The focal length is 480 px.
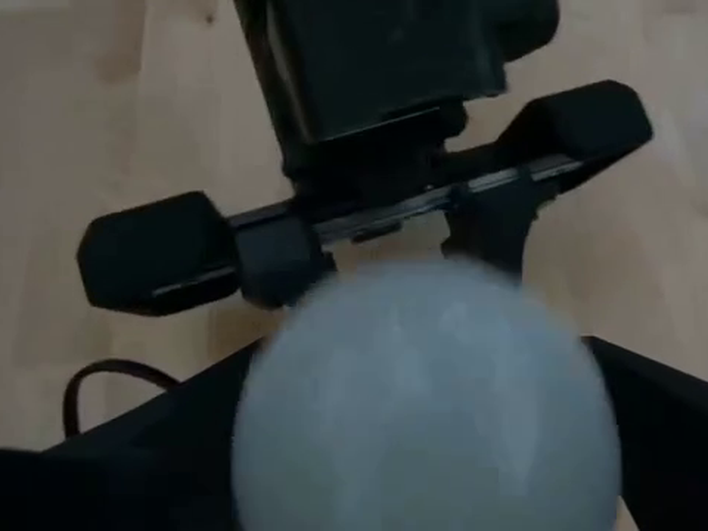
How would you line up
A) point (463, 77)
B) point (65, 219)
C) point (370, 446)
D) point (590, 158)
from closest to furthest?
point (370, 446)
point (463, 77)
point (590, 158)
point (65, 219)

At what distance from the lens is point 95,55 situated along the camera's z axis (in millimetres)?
281

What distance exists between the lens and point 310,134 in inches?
4.08

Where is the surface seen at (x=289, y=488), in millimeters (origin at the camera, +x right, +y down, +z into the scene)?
(-9, 31, 67)

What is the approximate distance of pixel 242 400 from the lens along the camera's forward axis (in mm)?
77

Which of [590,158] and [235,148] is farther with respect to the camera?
[235,148]

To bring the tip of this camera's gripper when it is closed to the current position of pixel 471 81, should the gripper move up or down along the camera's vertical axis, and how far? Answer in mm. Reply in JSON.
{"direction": "up", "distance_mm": 59}

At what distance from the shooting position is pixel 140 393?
0.209 metres

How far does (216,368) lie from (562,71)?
27.5 centimetres

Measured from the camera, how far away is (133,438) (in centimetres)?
6.2

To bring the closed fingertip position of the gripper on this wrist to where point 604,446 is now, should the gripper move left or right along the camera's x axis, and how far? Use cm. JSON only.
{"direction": "right", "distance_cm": 2.2}

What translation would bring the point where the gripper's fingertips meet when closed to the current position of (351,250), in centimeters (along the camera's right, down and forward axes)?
(-1.8, -2.7, 12.7)

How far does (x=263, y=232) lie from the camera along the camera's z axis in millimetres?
148

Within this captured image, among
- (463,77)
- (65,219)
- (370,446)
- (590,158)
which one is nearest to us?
(370,446)

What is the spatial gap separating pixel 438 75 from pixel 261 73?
0.271 feet

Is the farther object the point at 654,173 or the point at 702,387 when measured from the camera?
the point at 654,173

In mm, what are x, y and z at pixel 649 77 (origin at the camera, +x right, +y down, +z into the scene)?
(177, -112, 274)

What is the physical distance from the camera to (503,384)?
0.219 feet

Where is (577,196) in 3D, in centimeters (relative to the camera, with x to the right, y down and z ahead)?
(11.7, -3.6, 24.4)

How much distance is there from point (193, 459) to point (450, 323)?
0.134 ft

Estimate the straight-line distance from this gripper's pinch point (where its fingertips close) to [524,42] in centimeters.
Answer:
8.4

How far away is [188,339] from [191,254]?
0.087 meters

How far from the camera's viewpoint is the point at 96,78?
274 millimetres

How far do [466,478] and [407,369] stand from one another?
0.054 ft

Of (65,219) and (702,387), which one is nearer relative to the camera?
(702,387)

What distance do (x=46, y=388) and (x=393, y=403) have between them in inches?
7.91

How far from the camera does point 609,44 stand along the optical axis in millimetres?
284
